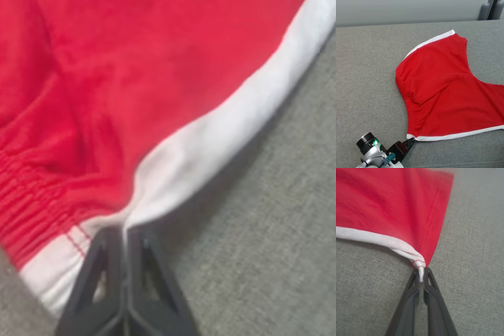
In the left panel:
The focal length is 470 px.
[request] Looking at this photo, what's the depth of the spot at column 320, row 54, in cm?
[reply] The camera is 16.4 centimetres from the spot at column 320, row 54.
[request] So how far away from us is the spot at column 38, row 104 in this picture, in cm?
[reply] Its depth is about 12.9 centimetres.
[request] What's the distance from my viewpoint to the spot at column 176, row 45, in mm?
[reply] About 148 millimetres.
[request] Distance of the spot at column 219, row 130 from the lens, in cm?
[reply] That's 13.0 centimetres.
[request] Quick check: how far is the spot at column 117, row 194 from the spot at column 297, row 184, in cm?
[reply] Around 5.3 centimetres, point to point.
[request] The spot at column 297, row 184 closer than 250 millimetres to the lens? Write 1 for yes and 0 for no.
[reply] 1
